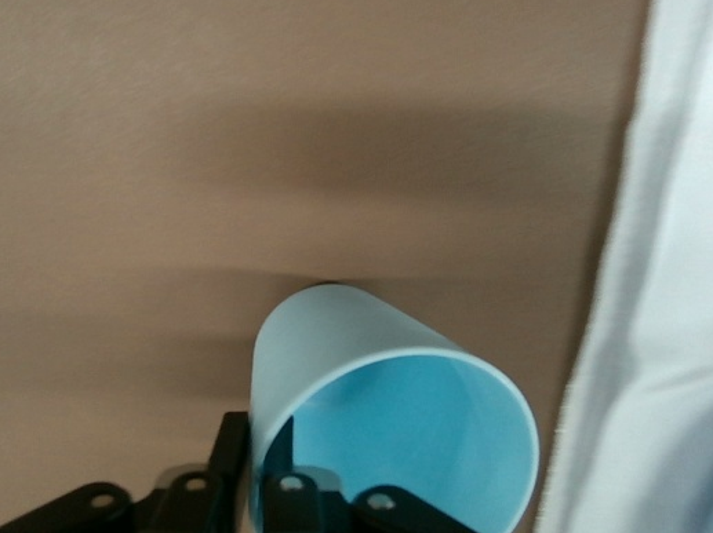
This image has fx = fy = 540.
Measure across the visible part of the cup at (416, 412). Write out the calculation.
True size ≈ 7.6 cm
Opposite edges: (251, 414), (529, 412)
Apparent size = √((529 − 251)² + (414 − 412)²) = 278 px
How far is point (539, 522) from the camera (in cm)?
23.8
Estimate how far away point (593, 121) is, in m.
0.192
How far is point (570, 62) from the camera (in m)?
0.187
